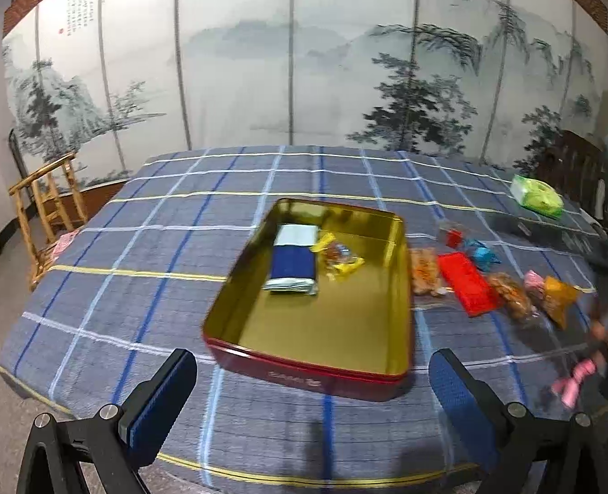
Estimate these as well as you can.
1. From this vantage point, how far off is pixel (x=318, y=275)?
Somewhere near 0.337 metres.
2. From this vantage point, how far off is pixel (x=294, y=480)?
Somewhere near 0.161 metres.
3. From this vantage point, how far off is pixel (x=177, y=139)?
Somewhere near 1.210 metres.
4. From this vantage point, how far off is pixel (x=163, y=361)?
Somewhere near 0.241 metres.
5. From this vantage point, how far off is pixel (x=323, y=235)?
Somewhere near 0.393 metres.
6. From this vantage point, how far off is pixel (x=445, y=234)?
Somewhere near 0.383 metres.
